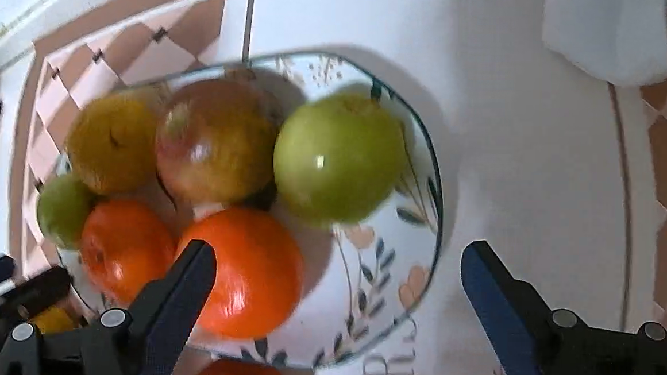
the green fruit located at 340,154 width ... 53 mm
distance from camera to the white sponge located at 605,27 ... 155 mm
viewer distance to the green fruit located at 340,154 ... 132 mm
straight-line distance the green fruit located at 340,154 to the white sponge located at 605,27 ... 174 mm
